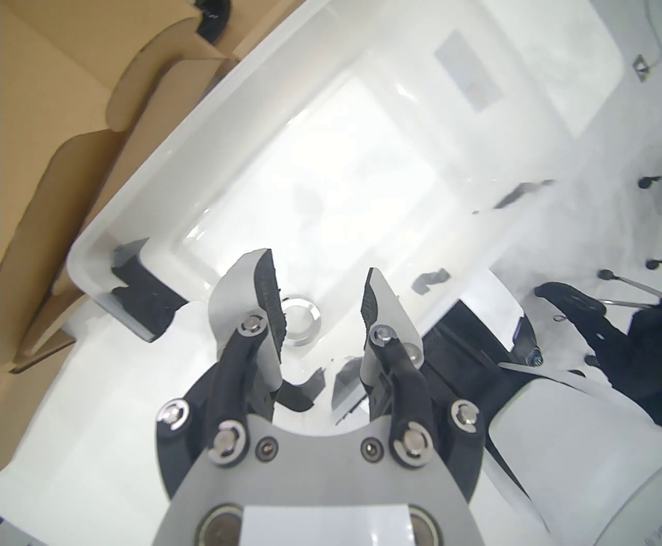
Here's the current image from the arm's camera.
Pick the farther one: the point at x=451, y=195 or the point at x=219, y=307.
Answer: Of the pair the point at x=451, y=195 and the point at x=219, y=307, the one farther out is the point at x=451, y=195.
How far into the scene is the point at x=294, y=36, counting from the camera?
Answer: Along the camera's viewing axis, the point at x=294, y=36 is 14.1 centimetres out.
Report the point-to-point distance between the point at x=451, y=195 and the point at x=219, y=307.
Answer: As the crow flies, the point at x=451, y=195 to the point at x=219, y=307 is 26.6 centimetres.
camera distance: the point at x=361, y=57 less than the point at x=118, y=521?
Answer: yes
The point at x=335, y=216 and the point at x=197, y=395: which one is nearer to the camera?
Answer: From the camera's viewpoint, the closer of the point at x=335, y=216 and the point at x=197, y=395 is the point at x=197, y=395.
